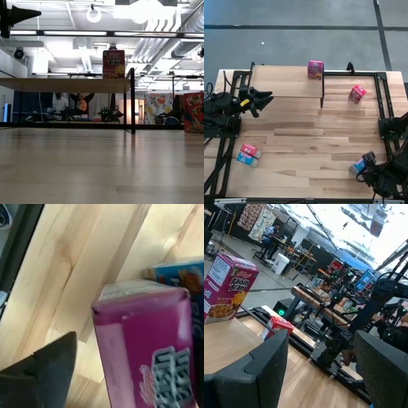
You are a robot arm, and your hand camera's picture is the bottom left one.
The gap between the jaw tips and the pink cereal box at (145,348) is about 35 mm.
